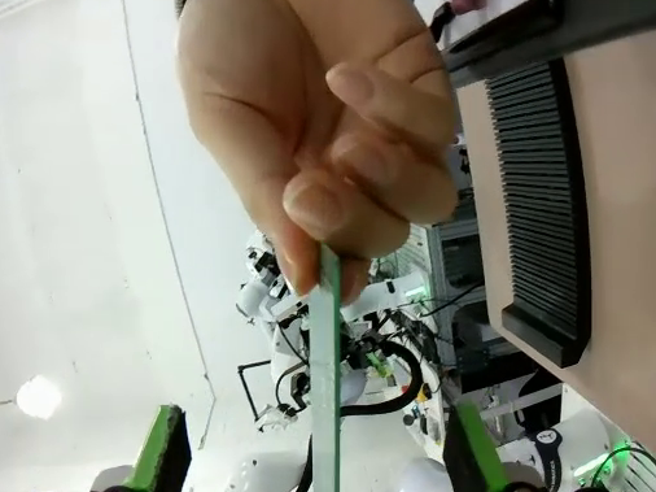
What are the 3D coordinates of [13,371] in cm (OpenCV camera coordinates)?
(-384.1, 149.0, 467.0)

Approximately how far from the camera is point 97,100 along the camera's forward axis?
449.5 cm

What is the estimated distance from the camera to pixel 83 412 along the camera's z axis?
4.961 m

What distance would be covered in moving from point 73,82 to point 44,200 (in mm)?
1353

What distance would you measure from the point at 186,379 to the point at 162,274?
130.2 cm

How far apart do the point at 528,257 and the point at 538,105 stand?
0.219m

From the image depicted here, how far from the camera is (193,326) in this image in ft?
16.739

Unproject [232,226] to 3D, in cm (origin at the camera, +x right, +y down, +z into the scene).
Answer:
(-102.8, -21.7, 500.1)

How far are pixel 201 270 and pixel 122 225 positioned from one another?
101.7 centimetres

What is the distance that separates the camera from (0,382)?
15.168 ft

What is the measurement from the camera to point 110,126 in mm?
4569

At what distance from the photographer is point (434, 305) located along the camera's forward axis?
1.765 m

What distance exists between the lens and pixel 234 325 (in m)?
5.204

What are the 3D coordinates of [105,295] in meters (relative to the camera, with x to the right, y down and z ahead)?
(-2.495, 0.530, 4.837)

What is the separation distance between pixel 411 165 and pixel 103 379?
18.797 feet

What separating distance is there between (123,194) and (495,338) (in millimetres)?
4104

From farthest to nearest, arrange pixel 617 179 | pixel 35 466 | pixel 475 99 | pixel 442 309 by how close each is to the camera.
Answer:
1. pixel 35 466
2. pixel 442 309
3. pixel 475 99
4. pixel 617 179

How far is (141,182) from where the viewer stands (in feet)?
15.536

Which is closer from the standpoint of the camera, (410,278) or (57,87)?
(410,278)

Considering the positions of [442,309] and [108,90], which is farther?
[108,90]

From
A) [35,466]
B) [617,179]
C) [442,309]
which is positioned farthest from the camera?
[35,466]

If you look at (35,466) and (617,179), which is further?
(35,466)

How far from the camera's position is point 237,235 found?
503.1 centimetres
